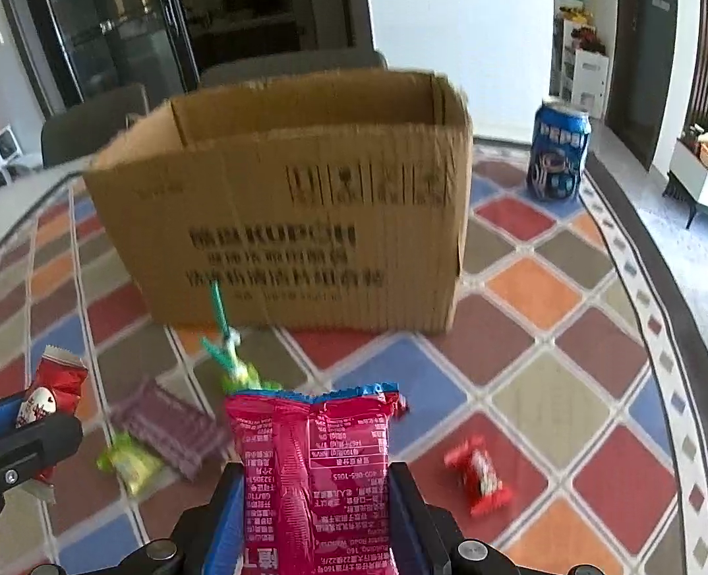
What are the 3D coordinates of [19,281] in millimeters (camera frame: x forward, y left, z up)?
(405, 436, 31)

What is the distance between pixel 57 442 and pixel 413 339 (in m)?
0.228

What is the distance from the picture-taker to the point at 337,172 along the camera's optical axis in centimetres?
20.0

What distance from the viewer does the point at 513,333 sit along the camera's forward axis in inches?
11.03

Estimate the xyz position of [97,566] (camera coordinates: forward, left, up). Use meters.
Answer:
(0.166, 0.155, -0.163)

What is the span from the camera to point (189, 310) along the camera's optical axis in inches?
11.25

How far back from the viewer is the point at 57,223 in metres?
0.512

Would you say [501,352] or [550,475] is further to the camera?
[501,352]

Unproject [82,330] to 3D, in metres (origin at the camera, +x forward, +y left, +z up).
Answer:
(0.320, 0.254, -0.031)

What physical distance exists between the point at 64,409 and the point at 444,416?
20.5 centimetres

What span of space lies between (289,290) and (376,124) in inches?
6.29

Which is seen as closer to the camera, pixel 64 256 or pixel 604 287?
pixel 604 287

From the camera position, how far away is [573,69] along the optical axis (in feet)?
8.686

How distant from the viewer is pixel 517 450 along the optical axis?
0.215 m

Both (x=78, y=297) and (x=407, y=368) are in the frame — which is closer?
(x=407, y=368)

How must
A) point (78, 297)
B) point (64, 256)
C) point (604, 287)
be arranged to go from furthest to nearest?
1. point (64, 256)
2. point (78, 297)
3. point (604, 287)

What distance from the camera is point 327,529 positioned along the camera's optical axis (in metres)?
0.094

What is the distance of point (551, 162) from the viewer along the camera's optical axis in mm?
381

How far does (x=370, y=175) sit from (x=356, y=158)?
0.46 inches

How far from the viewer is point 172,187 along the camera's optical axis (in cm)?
21.1

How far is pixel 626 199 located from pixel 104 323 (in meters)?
0.597

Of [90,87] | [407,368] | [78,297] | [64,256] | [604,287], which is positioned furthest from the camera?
[90,87]

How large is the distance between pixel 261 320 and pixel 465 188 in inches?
6.62
